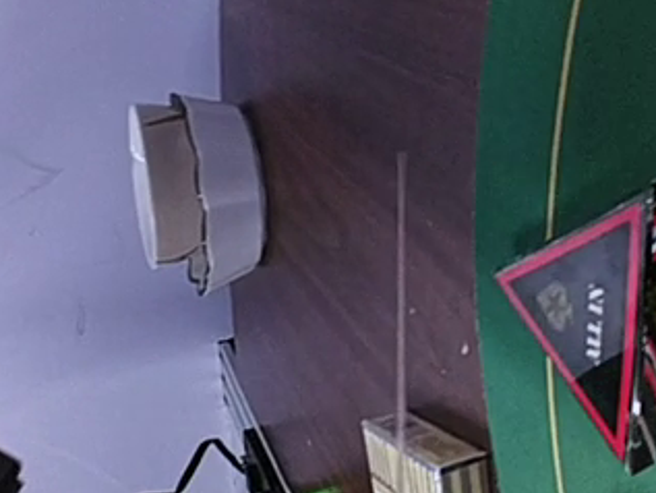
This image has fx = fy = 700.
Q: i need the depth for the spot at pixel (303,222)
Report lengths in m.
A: I'd estimate 0.388 metres.
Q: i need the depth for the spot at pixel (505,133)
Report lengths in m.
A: I'd estimate 0.188 metres.
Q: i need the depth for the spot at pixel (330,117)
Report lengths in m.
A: I'd estimate 0.323 metres.
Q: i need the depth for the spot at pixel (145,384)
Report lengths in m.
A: I'd estimate 0.710 metres.
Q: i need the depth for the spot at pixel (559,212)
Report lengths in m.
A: I'd estimate 0.172 metres.
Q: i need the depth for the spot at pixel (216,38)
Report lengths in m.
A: I'd estimate 0.569 metres.
